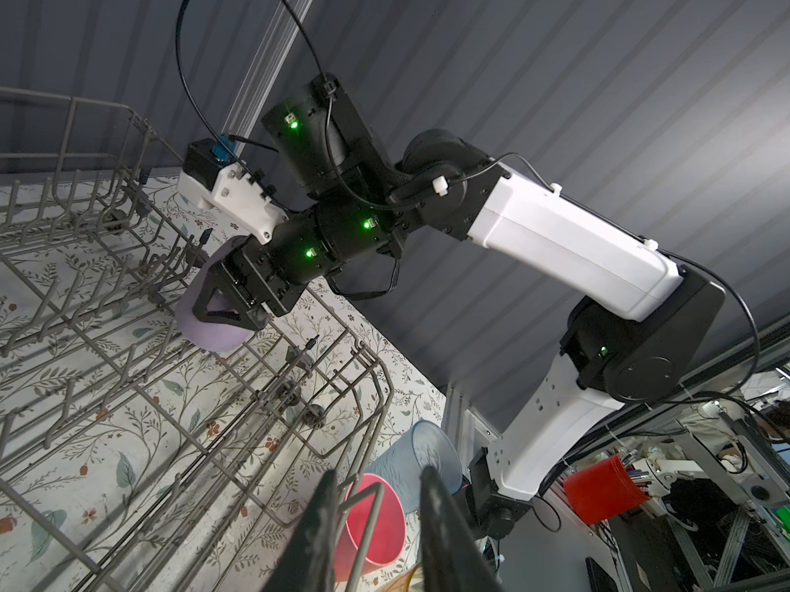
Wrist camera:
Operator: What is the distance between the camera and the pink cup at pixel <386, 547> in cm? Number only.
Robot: 34.9
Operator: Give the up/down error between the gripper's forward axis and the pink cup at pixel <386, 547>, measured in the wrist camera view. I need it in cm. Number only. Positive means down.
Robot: 29.2
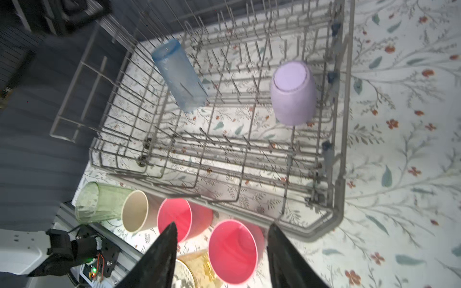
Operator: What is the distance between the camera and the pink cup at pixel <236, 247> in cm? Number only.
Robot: 31.9
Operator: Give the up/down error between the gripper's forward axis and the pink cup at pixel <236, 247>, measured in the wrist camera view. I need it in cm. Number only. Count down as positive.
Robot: 23.0
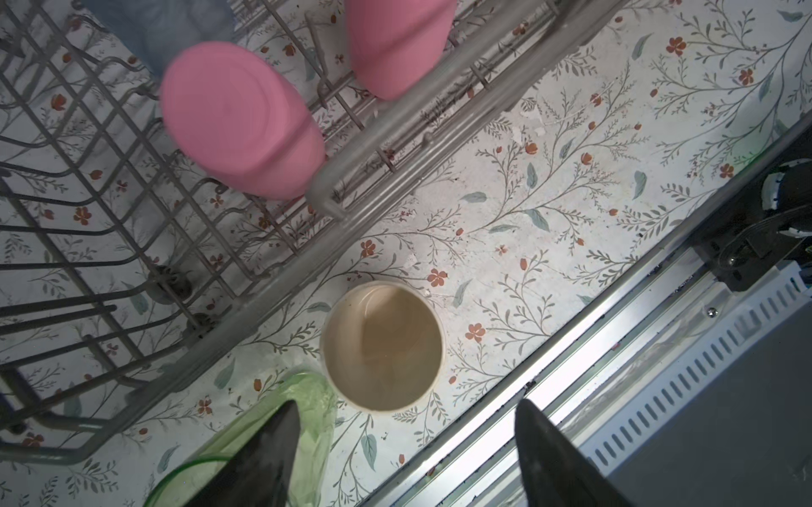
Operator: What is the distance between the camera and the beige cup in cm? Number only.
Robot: 27.7
